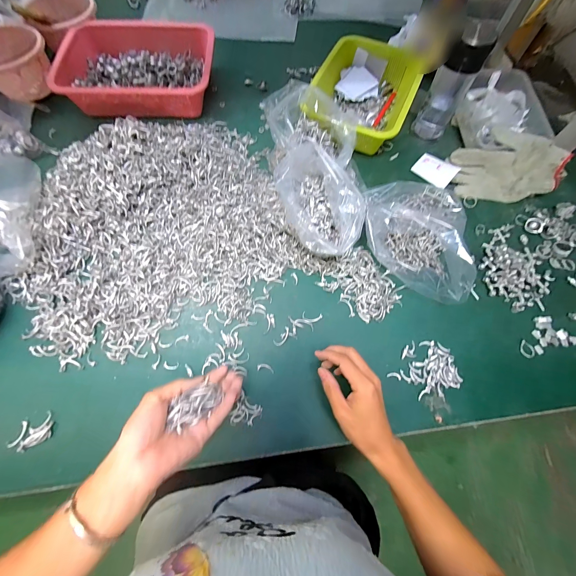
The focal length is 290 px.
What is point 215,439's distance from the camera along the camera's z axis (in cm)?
38.5

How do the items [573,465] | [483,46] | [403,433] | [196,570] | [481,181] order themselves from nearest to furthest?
1. [196,570]
2. [403,433]
3. [483,46]
4. [481,181]
5. [573,465]

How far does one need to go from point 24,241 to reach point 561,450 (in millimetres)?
1620

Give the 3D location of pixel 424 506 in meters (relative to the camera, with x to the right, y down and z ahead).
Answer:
(0.145, 0.231, 0.317)

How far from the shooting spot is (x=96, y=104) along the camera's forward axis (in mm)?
565

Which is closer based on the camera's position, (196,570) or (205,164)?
(196,570)

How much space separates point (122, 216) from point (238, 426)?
0.39 meters

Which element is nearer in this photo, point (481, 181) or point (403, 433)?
point (403, 433)

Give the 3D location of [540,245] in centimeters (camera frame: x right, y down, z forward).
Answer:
(43.6, -7.4, 50.6)

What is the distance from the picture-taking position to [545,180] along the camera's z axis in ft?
1.73

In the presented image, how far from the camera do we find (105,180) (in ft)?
1.56

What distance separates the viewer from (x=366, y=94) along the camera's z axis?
2.045 feet

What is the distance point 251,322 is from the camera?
447 millimetres

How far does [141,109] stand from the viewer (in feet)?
1.89

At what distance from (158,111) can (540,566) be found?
1.62 metres

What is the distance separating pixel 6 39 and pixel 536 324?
107.4cm

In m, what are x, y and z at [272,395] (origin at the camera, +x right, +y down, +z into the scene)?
(-0.022, 0.150, 0.413)

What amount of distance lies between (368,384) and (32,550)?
32.6 cm

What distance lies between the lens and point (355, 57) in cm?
62.5

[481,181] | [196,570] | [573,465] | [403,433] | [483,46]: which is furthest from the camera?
[573,465]

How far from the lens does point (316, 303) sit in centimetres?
46.2

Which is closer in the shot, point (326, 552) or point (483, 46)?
point (326, 552)

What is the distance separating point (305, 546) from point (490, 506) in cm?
110.7
